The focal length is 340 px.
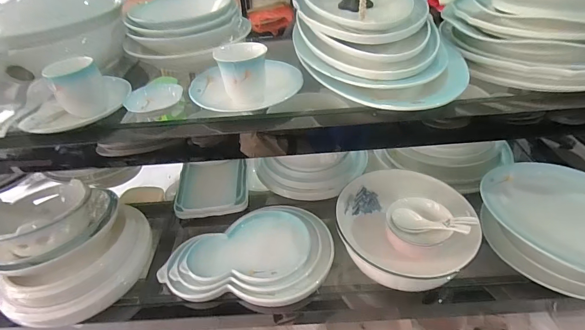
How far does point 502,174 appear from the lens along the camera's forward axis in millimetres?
758

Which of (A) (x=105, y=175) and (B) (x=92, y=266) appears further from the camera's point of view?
(A) (x=105, y=175)

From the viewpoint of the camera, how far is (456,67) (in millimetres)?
521

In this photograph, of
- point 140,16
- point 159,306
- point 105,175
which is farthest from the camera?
point 105,175

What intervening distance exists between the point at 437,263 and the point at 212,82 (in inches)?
20.18

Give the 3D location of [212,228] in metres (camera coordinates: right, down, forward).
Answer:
(-0.256, 0.203, 1.089)

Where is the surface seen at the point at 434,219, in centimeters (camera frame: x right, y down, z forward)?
(25.4, 9.7, 60.6)

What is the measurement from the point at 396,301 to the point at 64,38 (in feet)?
2.74

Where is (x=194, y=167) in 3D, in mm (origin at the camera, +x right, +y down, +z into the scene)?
(-271, 6, 934)

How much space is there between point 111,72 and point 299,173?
49.7cm

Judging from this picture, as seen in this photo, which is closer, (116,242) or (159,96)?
(159,96)

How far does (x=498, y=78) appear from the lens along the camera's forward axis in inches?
22.83

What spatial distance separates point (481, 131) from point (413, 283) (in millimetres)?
1235

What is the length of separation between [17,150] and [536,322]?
254.0 centimetres

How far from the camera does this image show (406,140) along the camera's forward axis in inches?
63.44

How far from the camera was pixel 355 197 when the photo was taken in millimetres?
736

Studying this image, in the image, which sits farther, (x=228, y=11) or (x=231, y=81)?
(x=228, y=11)

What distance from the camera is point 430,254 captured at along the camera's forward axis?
599 millimetres

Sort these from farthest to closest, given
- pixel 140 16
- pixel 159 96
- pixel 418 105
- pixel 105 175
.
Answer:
pixel 105 175 → pixel 140 16 → pixel 159 96 → pixel 418 105

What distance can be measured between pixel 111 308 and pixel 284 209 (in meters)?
0.41

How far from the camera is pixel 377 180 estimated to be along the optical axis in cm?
75.5

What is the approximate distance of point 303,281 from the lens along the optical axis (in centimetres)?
66.6

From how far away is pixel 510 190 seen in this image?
2.473 ft
